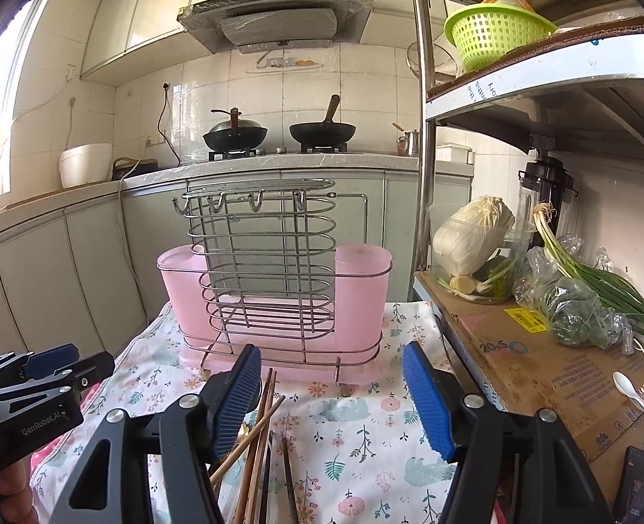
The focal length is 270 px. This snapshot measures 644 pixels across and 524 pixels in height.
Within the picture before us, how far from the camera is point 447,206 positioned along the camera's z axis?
1.806 feet

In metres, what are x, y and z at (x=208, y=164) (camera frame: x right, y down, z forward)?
(-0.441, -0.380, 0.955)

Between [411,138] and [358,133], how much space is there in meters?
0.379

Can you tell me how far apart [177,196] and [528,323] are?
1.204 metres

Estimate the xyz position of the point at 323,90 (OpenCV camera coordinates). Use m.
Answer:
(-0.001, -0.981, 1.353)

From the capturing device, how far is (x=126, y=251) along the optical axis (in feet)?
3.477

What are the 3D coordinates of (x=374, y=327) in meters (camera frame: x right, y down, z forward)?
(0.056, 0.070, 0.286)

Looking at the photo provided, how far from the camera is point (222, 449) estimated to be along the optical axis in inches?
2.53

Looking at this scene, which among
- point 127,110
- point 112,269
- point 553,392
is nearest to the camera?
point 553,392

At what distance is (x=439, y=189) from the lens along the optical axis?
99.8 centimetres

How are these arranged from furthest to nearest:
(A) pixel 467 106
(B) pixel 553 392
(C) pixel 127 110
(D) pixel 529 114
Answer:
1. (C) pixel 127 110
2. (D) pixel 529 114
3. (A) pixel 467 106
4. (B) pixel 553 392

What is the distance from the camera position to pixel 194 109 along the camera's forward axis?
4.465 feet

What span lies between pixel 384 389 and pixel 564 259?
37.7 cm

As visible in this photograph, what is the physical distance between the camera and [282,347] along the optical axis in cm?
32.8

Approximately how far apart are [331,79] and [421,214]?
1221 mm

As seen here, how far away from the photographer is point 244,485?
17.2 cm

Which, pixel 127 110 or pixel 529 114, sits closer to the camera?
pixel 529 114

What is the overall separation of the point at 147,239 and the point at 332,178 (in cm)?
85.3

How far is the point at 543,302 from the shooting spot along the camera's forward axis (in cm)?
33.2

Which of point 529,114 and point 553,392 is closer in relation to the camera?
point 553,392

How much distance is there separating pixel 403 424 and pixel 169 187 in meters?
1.143

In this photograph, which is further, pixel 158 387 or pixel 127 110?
pixel 127 110

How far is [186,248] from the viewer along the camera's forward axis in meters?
0.324
